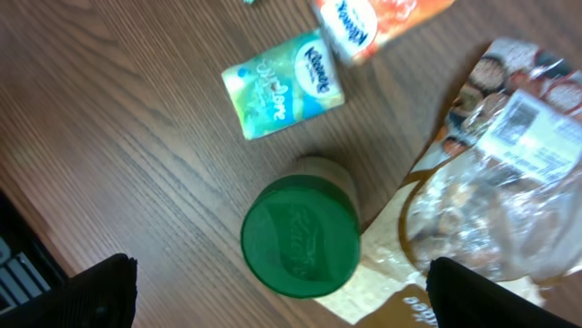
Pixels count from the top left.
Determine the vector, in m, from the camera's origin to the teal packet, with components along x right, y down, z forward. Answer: -0.003, -0.049, 0.195
